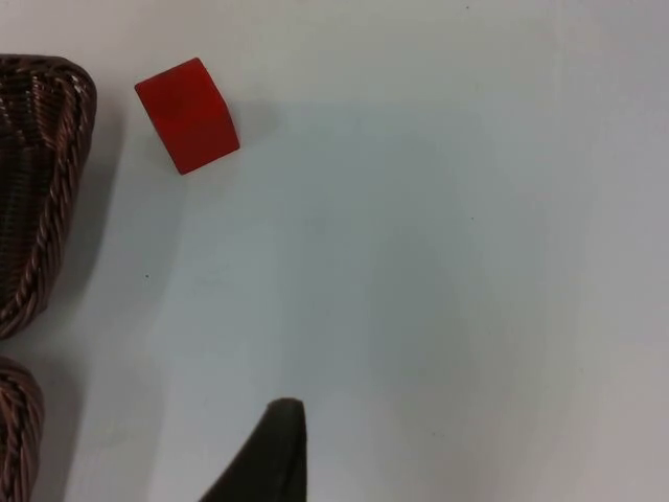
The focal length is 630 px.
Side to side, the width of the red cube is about 4.8 cm.
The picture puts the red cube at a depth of 42.8 cm.
